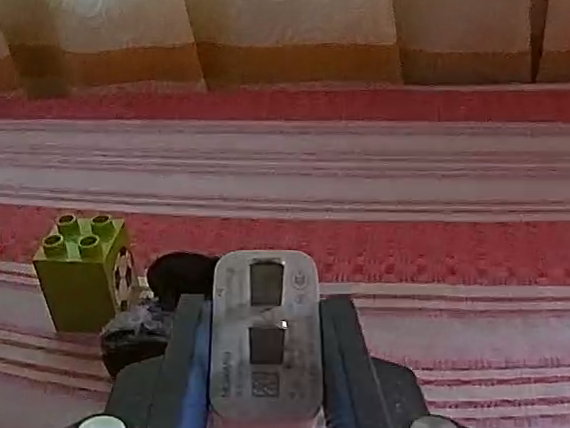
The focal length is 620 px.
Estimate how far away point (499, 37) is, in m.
0.427
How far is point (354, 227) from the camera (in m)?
0.298
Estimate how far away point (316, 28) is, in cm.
43.9
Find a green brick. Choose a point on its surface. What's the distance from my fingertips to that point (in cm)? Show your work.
Where the fingertips would meet: pixel (265, 324), depth ~ 12.9 cm
Green brick: pixel (83, 258), depth ~ 22.6 cm
Forward = object depth - fingertip depth = 22.6 - 12.9 = 9.7 cm
Right of the fingertips ~ -6.9 cm
Down from the fingertips ~ 0.3 cm
Straight-line distance = sqrt(forward**2 + right**2 + down**2) = sqrt(9.7**2 + (-6.9)**2 + 0.3**2) = 11.9 cm
